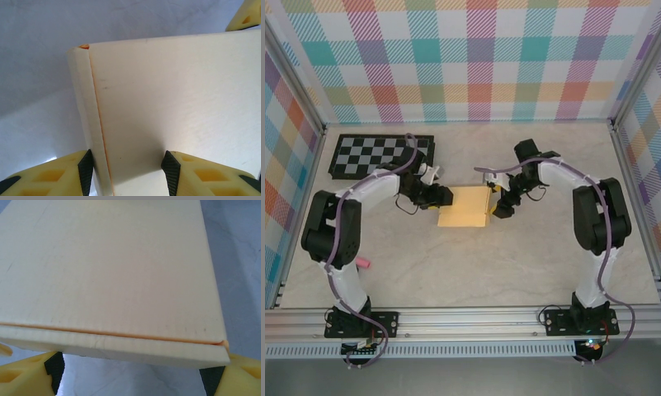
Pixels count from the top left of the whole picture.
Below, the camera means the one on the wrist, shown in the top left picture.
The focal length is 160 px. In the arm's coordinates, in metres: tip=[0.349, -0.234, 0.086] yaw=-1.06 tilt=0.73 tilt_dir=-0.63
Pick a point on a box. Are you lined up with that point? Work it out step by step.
Box: pixel (163, 94)
Where the gripper would land if lowered vertically: (129, 159)
Offset right in the picture ≈ 0.019 m
Offset up in the picture ≈ 0.038 m
Picture right, in the arm's axes = (cos(yaw), sin(yaw)) = (cos(-1.06), sin(-1.06)) = (0.489, -0.872)
Picture up, in the arm's axes = (-sin(yaw), cos(yaw)) = (0.872, 0.489)
Move = offset right × picture right + offset up × picture up = 0.019 × (0.489, -0.872) + 0.038 × (0.872, 0.489) = (0.042, 0.002) m
Target = tip + move = (0.349, -0.234) + (0.042, 0.002) = (0.391, -0.232) m
Length of the move = √(0.042² + 0.002²) = 0.042 m
Lined up (within 0.02 m)? 0.042 ≥ 0.02, so no
